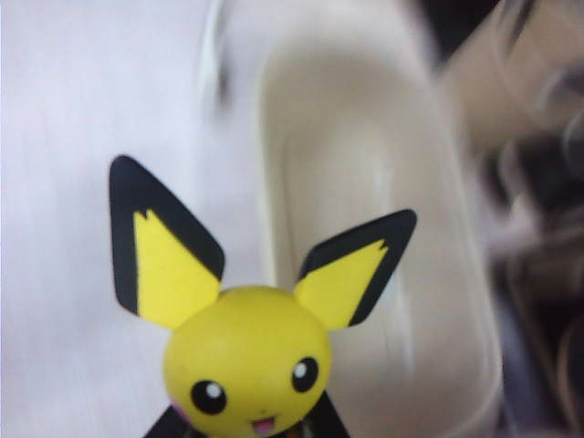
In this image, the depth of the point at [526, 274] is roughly 20.5 cm.
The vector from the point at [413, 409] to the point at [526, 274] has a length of 8.6 cm.
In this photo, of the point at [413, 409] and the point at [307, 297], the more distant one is the point at [413, 409].
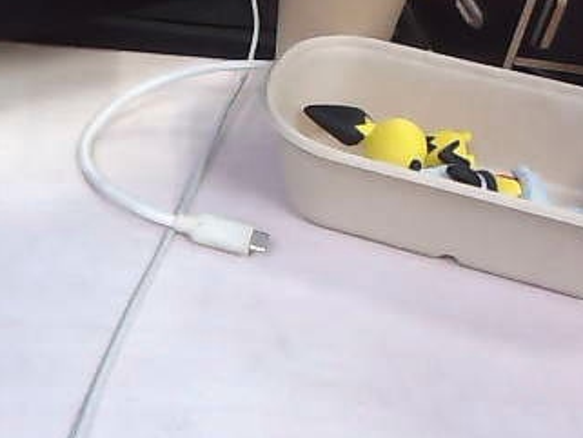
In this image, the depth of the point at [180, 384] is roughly 28.2 cm.
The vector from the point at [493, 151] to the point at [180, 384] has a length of 21.0 cm.
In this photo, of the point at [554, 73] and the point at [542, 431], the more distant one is the point at [554, 73].
